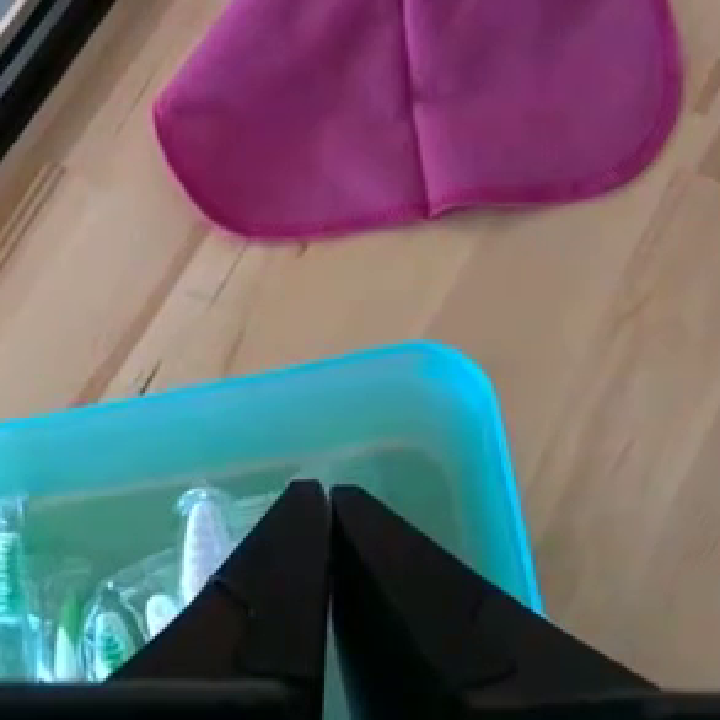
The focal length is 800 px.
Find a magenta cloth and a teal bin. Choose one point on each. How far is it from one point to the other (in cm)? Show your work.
Magenta cloth: at (418, 82), depth ≈ 29.3 cm
Teal bin: at (379, 421), depth ≈ 24.8 cm
Difference in the image plane ≈ 12.6 cm
Depth difference = 29.3 − 24.8 = 4.5 cm
Straight-line distance = √(difference in the image plane² + depth difference²) = √(12.6² + 4.5²) = 13.4 cm
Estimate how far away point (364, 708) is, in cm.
8.3
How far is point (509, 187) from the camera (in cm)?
27.7
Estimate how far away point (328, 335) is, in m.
0.276
